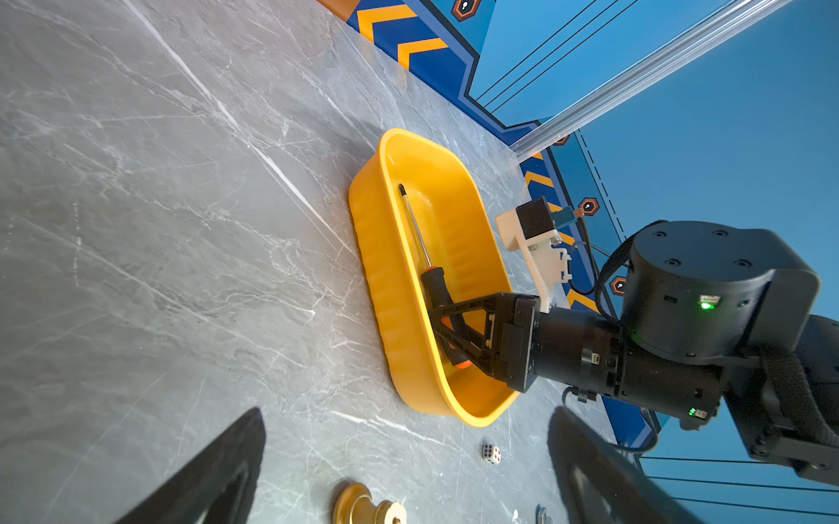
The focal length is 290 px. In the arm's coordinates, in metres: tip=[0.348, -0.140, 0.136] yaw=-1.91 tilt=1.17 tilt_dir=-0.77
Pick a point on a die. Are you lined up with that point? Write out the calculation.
Die: pixel (490, 453)
Where the gripper would land if lowered vertically: (255, 435)
Error right in the picture ≈ 0.236 m
Error up in the picture ≈ -0.014 m
Picture right, in the arm's axes = (cos(yaw), sin(yaw)) = (cos(-1.91), sin(-1.91)) = (-0.333, -0.943)
Picture up, in the arm's axes = (-sin(yaw), cos(yaw)) = (0.943, -0.333)
Move = error right · picture right + error up · picture up = 0.236 · (-0.333, -0.943) + (-0.014) · (0.943, -0.333) = (-0.092, -0.218) m
New position = tip + move = (0.348, -0.140) + (-0.092, -0.218) = (0.256, -0.358) m
Length of the move = √((-0.092)² + (-0.218)²) = 0.237 m
Lined up (within 0.02 m)? 0.237 ≥ 0.02, so no
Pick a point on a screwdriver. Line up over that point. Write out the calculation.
Screwdriver: pixel (432, 279)
Where the gripper would land if lowered vertically: (255, 435)
Error right in the picture ≈ 0.138 m
Error up in the picture ≈ 0.135 m
Picture right, in the arm's axes = (cos(yaw), sin(yaw)) = (cos(-1.91), sin(-1.91)) = (-0.333, -0.943)
Picture up, in the arm's axes = (-sin(yaw), cos(yaw)) = (0.943, -0.333)
Move = error right · picture right + error up · picture up = 0.138 · (-0.333, -0.943) + 0.135 · (0.943, -0.333) = (0.081, -0.175) m
New position = tip + move = (0.348, -0.140) + (0.081, -0.175) = (0.429, -0.315) m
Length of the move = √(0.081² + (-0.175)²) = 0.193 m
Already lined up (within 0.02 m)? 0.193 ≥ 0.02, so no
